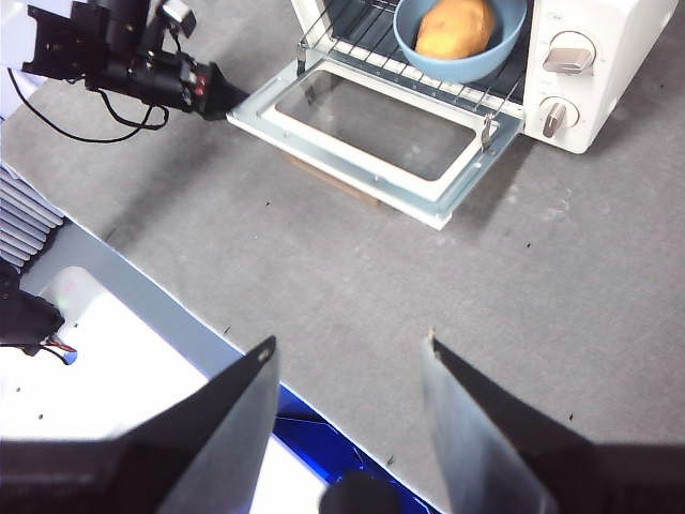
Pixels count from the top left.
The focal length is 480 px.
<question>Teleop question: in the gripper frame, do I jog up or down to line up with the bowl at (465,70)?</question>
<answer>up</answer>
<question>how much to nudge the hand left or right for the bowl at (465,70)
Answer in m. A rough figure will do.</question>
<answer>0.10 m right</answer>
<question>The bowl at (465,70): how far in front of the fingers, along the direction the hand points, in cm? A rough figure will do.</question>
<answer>35 cm</answer>
